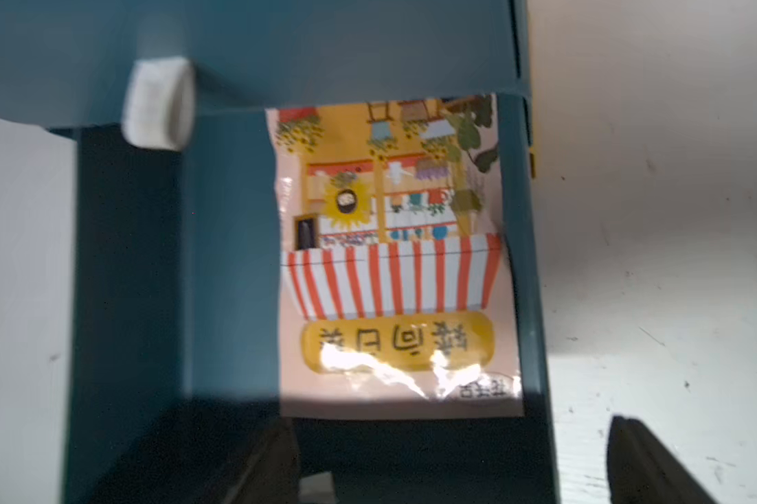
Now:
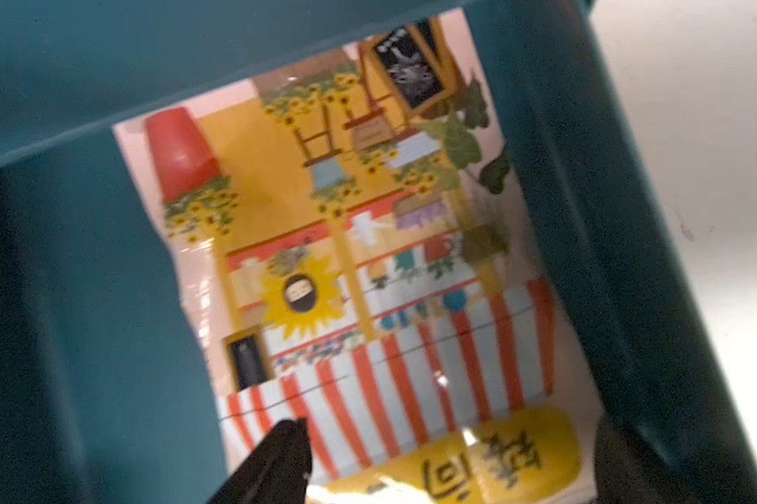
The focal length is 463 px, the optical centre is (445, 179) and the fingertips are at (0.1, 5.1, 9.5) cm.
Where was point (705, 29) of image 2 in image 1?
[689, 16]
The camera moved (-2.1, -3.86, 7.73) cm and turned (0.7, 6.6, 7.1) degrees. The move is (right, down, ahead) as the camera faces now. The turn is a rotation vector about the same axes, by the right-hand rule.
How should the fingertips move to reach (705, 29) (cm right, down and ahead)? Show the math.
In image 1: (689, 16)
Lens distortion: small
Corrected for the turn = (689, 16) rotated by (-0.7, -6.6, -7.1) degrees = (604, 6)
Disparity in x = 604 - 705 = -101 px
Pixels from centre = 604 - 445 = 159 px
Depth = (focal length · move right - pixels from centre · move ahead) / disparity = (463 · (-2.1) - 159 · 7.73) / (-101) = (-972.3 - 1229.07) / (-101) = -2201.37 / (-101) = 21.8 cm
Right of the camera ≈ 12.2 cm
Down from the camera ≈ -6.6 cm
Offset = (right, down, depth) - fingertips = (12.2, -6.6, 21.8) - (0.1, 5.1, 9.5) = (12.1, -11.7, 12.3) cm
Between the fingers? no
